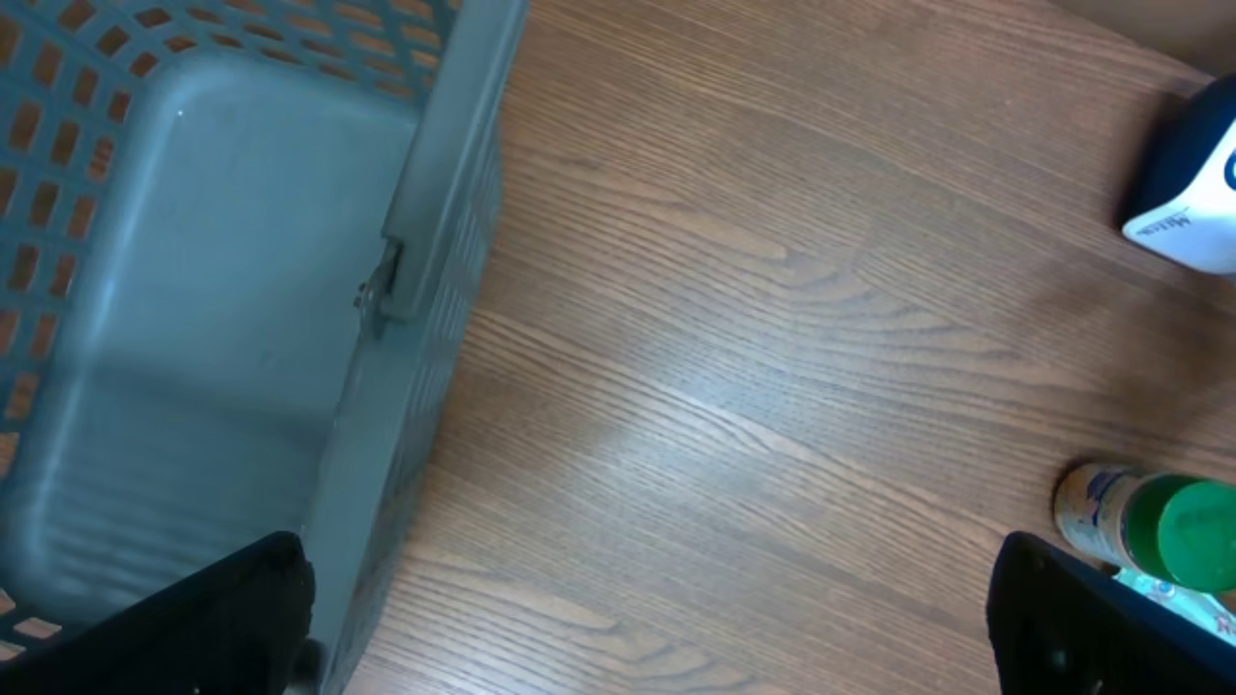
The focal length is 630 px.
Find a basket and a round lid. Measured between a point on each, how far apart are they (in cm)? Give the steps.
Basket: at (252, 166), depth ~ 40.6 cm
Round lid: at (1200, 512), depth ~ 36.5 cm
Gap in the image plane ~ 62.0 cm
Depth gap = 40.6 - 36.5 = 4.1 cm
Total distance = sqrt(gap in the image plane**2 + depth gap**2) = sqrt(62.0**2 + 4.1**2) = 62.1 cm
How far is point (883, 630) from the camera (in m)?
0.44
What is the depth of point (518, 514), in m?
0.42
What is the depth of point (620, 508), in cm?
42.9
